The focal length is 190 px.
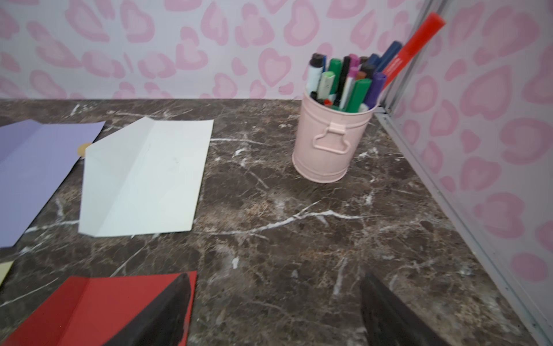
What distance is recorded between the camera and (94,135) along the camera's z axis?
13.30 inches

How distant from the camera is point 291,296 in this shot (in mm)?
203

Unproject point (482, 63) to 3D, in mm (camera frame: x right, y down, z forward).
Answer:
(333, -165, 310)

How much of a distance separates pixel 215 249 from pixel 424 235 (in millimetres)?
270

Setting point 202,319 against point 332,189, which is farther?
point 332,189

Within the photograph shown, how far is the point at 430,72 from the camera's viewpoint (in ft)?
1.30

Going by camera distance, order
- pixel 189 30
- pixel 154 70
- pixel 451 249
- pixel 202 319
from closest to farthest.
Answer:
pixel 202 319
pixel 451 249
pixel 189 30
pixel 154 70

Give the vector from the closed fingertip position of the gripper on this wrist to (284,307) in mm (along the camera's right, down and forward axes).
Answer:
(10, 76, 102)

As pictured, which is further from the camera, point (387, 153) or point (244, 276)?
point (387, 153)

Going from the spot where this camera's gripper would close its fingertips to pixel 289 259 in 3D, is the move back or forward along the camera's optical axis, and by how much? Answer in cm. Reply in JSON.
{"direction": "forward", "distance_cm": 13.2}

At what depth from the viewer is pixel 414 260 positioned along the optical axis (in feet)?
0.77

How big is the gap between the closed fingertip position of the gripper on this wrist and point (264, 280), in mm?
131

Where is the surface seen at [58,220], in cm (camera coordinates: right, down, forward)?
(-27.0, 5.5, 24.2)

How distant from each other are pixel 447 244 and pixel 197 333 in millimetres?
309

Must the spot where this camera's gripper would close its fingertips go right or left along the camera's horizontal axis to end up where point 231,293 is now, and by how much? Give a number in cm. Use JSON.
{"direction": "left", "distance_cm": 4.6}

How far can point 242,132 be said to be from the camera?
37.3 cm

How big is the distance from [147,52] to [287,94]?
31.0 centimetres

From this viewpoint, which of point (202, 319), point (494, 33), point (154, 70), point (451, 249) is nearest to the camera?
point (202, 319)

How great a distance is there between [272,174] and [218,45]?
0.29m

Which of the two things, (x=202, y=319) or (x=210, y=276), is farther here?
(x=210, y=276)

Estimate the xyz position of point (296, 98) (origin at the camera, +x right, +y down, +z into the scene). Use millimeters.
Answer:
(54, -169, 467)

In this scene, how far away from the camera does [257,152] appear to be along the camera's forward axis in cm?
34.0

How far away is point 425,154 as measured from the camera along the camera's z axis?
0.41 m

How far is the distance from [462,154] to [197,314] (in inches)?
18.32

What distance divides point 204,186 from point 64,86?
0.43m

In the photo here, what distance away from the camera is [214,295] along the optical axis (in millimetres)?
201

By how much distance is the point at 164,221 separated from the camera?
247 mm
